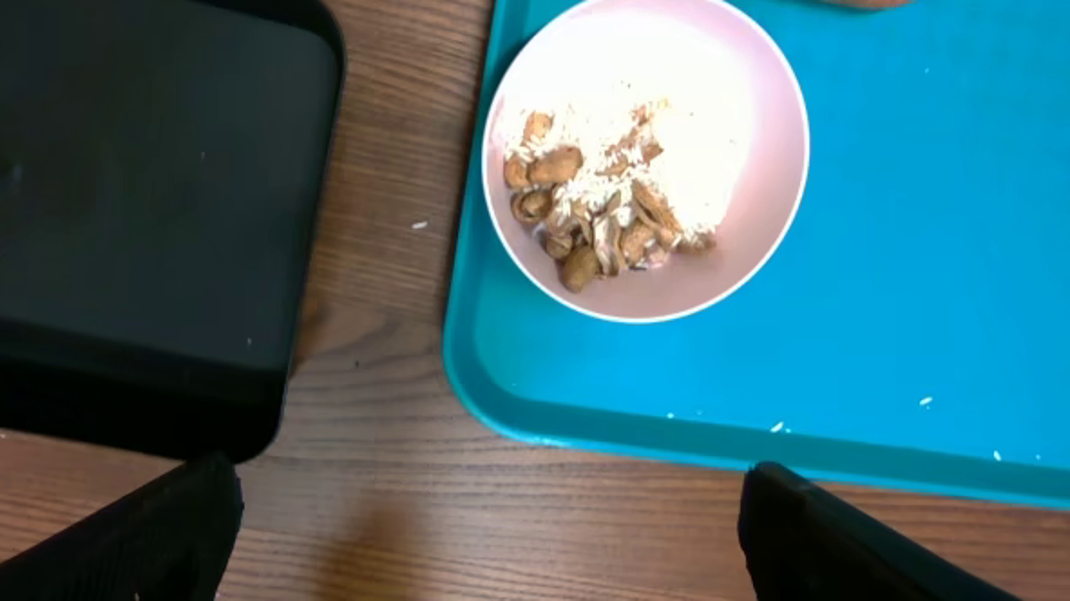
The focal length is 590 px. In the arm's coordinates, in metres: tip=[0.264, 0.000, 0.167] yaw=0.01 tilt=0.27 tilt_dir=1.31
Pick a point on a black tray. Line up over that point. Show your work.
Black tray: at (131, 73)
Spot straight below the gripper: (463, 282)
Offset right in the picture: about -0.134 m
Offset up in the picture: about 0.084 m
Picture right, in the arm's axes = (cos(yaw), sin(yaw)) = (cos(0.01), sin(0.01)) = (1.000, 0.010)
Picture up, in the arm's axes = (-sin(yaw), cos(yaw)) = (-0.010, 1.000)
Move = offset right * picture right + offset up * picture up = -0.134 * (1.000, 0.010) + 0.084 * (-0.010, 1.000) = (-0.135, 0.083) m
Target = tip + move = (0.264, 0.000) + (-0.135, 0.083) = (0.129, 0.083) m
Length of the move = sqrt((-0.135)^2 + 0.083^2) = 0.158 m
Lined up before the move (within 0.02 m)? 0.158 >= 0.02, so no
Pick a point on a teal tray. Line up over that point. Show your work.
Teal tray: at (886, 341)
Spot straight below the gripper: (463, 282)
Offset right in the picture: about 0.207 m
Offset up in the picture: about -0.033 m
Picture right, in the arm's axes = (cos(yaw), sin(yaw)) = (cos(0.01), sin(0.01)) = (1.000, 0.010)
Picture up, in the arm's axes = (-sin(yaw), cos(yaw)) = (-0.010, 1.000)
Move = offset right * picture right + offset up * picture up = 0.207 * (1.000, 0.010) + (-0.033) * (-0.010, 1.000) = (0.207, -0.031) m
Target = tip + move = (0.264, 0.000) + (0.207, -0.031) = (0.471, -0.031) m
Length of the move = sqrt(0.207^2 + (-0.031)^2) = 0.209 m
Lined up before the move (within 0.02 m)? 0.209 >= 0.02, so no
